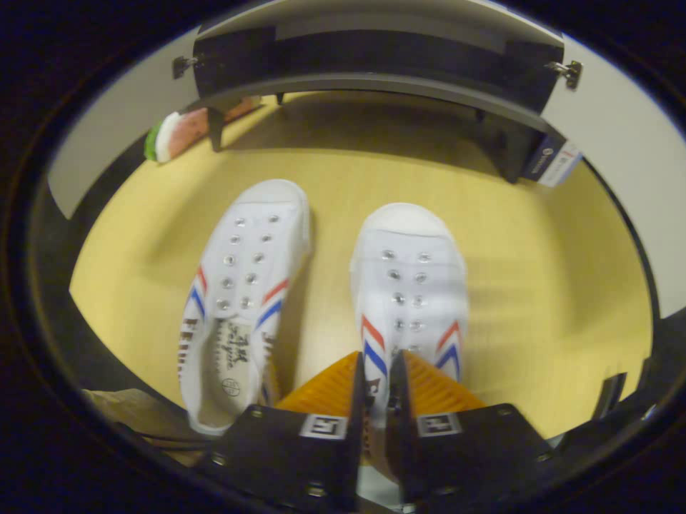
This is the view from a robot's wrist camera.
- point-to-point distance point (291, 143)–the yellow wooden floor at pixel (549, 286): 38 cm
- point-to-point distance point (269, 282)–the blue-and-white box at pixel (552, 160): 38 cm
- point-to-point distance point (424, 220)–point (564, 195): 30 cm
